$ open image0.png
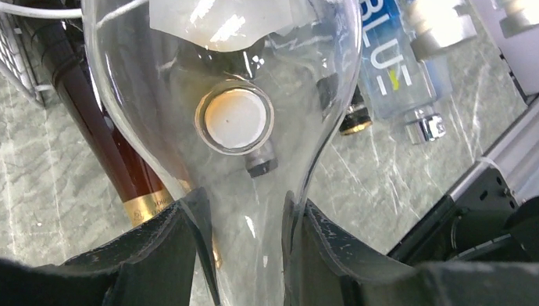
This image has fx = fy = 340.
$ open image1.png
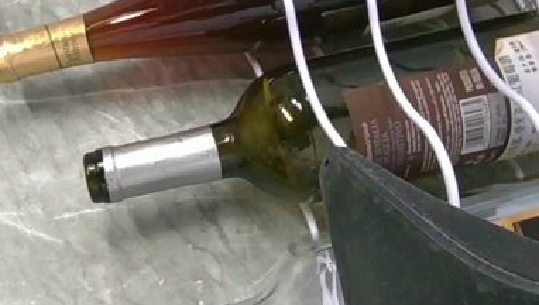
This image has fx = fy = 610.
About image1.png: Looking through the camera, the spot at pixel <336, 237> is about 142 millimeters away.
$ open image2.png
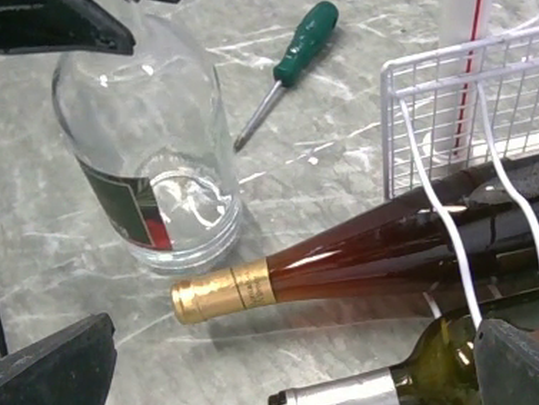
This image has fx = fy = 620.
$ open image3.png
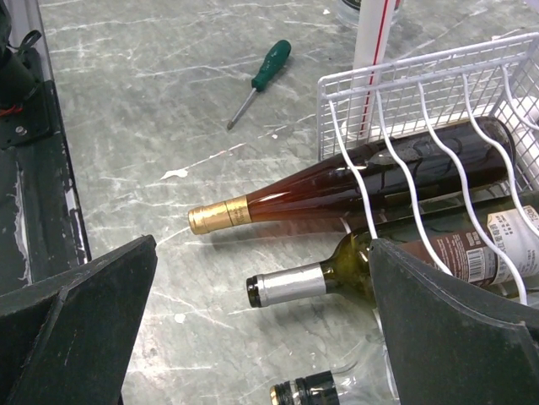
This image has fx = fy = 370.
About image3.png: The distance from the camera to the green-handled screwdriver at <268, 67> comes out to 504 millimeters.
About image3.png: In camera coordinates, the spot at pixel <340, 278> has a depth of 318 millimeters.
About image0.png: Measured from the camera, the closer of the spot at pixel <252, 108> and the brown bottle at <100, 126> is the spot at pixel <252, 108>.
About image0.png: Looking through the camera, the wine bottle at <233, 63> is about 154 millimeters away.
